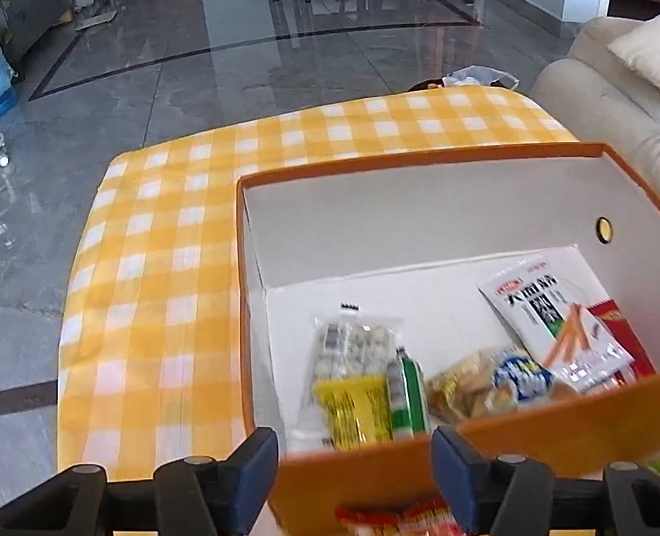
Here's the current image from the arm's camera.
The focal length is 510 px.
> What's the z-distance of point (227, 72) from the camera in mm? Format: JSON
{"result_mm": 1843}
> how far between point (227, 72) and point (100, 374)
Report lengths in mm. Format: JSON
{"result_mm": 1704}
> nearer the camera? point (75, 14) or point (330, 220)
Format: JSON
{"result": "point (330, 220)"}
> Range to point (42, 195) in mm? Format: JSON
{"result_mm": 1338}
> What's the depth of point (55, 517) in this frame in mm? Format: JSON
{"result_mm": 77}
> Estimate the camera's range to point (265, 314). Report lengths in mm. Format: JSON
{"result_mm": 390}
